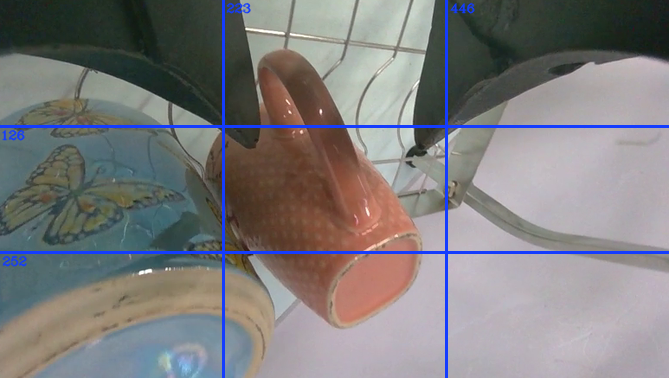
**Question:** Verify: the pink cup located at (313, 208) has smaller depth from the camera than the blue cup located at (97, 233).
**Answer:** No.

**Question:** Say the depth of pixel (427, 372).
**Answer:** 0.385 meters from the camera.

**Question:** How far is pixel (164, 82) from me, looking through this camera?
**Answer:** It's about 0.078 meters away.

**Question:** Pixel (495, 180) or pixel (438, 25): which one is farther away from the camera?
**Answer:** Pixel (495, 180) is deeper.

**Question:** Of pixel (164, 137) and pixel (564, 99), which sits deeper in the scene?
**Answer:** Pixel (564, 99) is farther.

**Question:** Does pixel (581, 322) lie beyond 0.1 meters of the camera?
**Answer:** Yes.

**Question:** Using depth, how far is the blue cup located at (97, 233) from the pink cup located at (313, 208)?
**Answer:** The distance is about 0.069 meters.

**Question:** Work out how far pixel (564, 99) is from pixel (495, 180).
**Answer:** They're about 0.125 meters apart.

